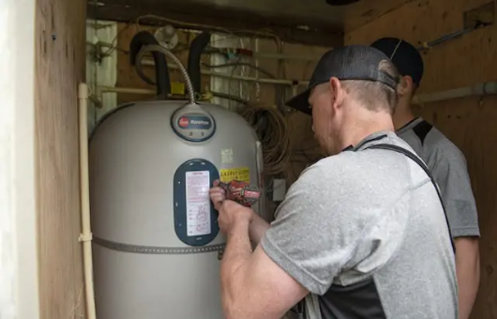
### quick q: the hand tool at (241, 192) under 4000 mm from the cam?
Yes.

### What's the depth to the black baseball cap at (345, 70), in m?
About 1.46 m.

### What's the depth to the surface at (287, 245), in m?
About 1.31 m.

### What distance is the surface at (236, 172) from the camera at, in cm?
About 179 cm.

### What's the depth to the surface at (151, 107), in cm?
About 177 cm.

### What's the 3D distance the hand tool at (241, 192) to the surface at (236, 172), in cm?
About 13 cm.

